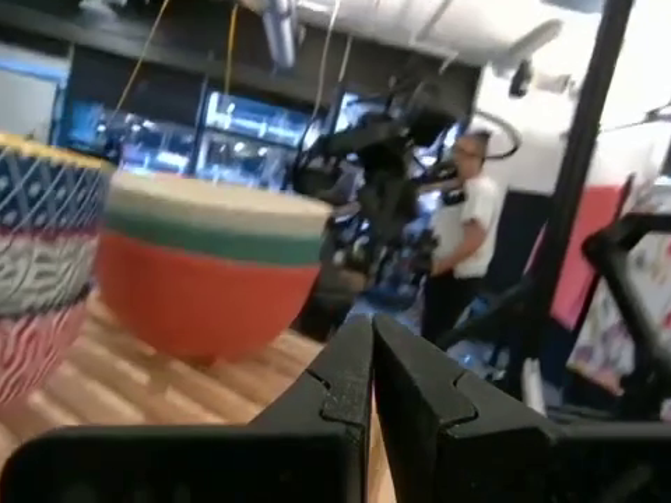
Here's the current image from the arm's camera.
Which of the spot at pixel x=663, y=134 and the spot at pixel x=330, y=46 is at the front, depth-wise? Answer in JSON.

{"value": "spot at pixel x=663, y=134"}

For the log: distance between the spot at pixel x=425, y=148 and the spot at pixel x=280, y=400 (centimeters)? Answer in JSON.

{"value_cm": 57.3}

Can you see whether the spot at pixel x=425, y=352 or the spot at pixel x=130, y=211 is farther from the camera? Answer in JSON.

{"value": "spot at pixel x=130, y=211"}

which one is more distant the spot at pixel x=280, y=400 or the spot at pixel x=76, y=126
Answer in JSON.

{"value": "spot at pixel x=76, y=126"}

How far away from the viewer does the spot at pixel x=425, y=148 sit (centimeters)? Answer in JSON.

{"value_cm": 60.1}

Tell me how far it is between the spot at pixel x=130, y=211 and the spot at pixel x=76, y=126. Measure in centimeters. Answer in JSON.

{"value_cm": 506.8}

